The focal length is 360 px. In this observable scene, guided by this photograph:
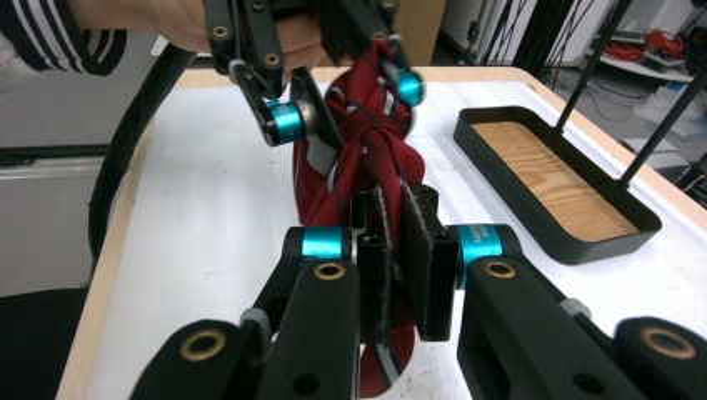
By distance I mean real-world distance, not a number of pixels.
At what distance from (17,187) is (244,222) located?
1.342m

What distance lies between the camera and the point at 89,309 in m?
0.228

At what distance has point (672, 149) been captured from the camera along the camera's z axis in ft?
4.761

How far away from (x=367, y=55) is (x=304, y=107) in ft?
0.137

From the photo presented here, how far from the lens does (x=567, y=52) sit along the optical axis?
2.106 metres

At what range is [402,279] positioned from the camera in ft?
0.311

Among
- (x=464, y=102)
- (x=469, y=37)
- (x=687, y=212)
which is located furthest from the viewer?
(x=469, y=37)

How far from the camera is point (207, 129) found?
381mm

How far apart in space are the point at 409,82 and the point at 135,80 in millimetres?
1974

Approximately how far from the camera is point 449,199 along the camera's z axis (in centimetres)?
33.6

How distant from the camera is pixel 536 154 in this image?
39.0 centimetres

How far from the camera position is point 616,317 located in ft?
0.855

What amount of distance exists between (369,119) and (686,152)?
2283 millimetres

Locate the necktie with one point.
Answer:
(359, 159)

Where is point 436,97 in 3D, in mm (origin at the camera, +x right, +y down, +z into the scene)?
(110, -136, 486)

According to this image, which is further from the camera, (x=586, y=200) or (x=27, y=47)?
(x=586, y=200)

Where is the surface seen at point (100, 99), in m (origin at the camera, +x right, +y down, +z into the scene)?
(-1.109, -0.438, 1.577)

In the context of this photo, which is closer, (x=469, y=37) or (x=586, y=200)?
(x=586, y=200)
